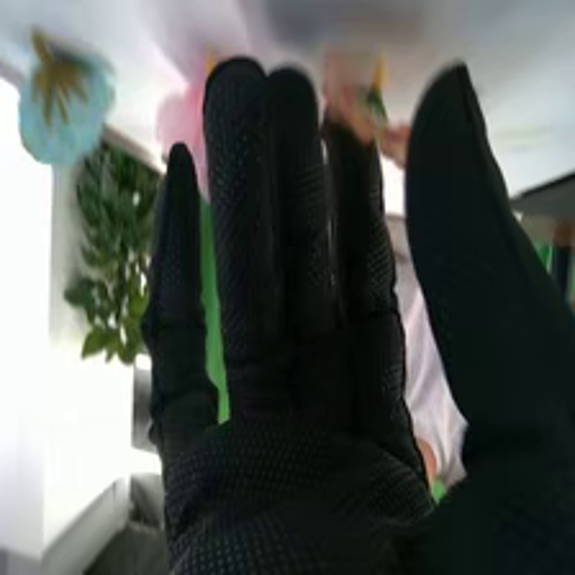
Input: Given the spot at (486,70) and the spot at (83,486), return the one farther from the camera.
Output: The spot at (83,486).
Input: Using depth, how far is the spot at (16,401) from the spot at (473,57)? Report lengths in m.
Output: Approx. 2.72 meters.
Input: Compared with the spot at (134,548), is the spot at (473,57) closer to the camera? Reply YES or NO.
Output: YES.
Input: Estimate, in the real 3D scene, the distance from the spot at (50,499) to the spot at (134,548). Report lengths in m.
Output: Approx. 0.76 meters.
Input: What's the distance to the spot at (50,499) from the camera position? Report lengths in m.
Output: Approx. 2.07 meters.
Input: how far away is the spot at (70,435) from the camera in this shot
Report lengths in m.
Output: Approx. 2.15 meters.
